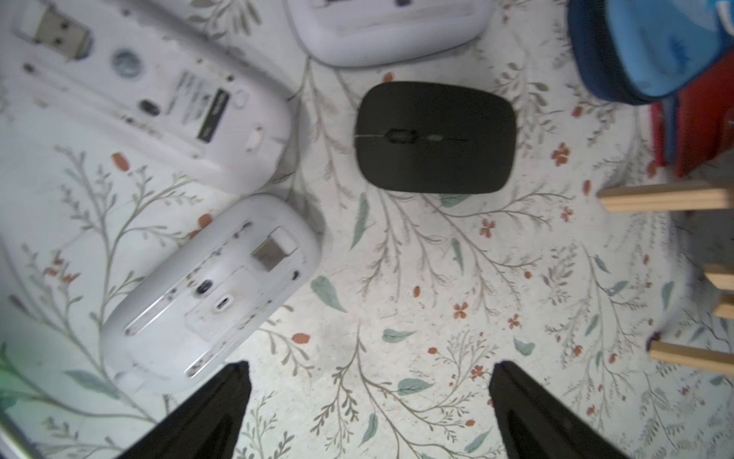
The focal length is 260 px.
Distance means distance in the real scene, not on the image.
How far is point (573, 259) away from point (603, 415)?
0.600 feet

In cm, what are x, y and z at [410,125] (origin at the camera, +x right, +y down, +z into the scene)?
(2.4, -5.4, 14.3)

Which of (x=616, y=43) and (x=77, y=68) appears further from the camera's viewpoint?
(x=616, y=43)

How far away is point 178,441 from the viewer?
0.205ft

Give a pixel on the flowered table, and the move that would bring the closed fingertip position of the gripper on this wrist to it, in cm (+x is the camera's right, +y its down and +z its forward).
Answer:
(436, 277), offset (5.1, -1.7, 9.2)

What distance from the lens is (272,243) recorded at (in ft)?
0.431

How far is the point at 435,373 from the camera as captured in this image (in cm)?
20.2

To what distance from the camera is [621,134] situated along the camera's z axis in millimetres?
209

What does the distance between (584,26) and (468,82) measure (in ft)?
0.264

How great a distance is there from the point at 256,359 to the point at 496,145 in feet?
0.645

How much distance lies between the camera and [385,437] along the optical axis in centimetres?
20.0

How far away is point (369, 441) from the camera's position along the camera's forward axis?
0.644 ft

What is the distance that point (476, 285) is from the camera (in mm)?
198

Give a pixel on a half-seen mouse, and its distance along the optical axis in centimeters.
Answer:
[385,31], 12.7 centimeters

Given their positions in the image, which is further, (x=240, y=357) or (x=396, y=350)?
(x=396, y=350)

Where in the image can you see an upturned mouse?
(210,294)

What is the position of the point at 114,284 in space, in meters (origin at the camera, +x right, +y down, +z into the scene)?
(-0.135, 0.028, 0.137)

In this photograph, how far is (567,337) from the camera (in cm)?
23.4

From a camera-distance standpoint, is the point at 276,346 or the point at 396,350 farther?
the point at 396,350

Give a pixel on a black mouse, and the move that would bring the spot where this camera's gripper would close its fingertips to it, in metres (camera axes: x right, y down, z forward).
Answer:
(434, 136), offset (0.038, -0.099, 0.050)

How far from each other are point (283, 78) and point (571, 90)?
0.670 ft
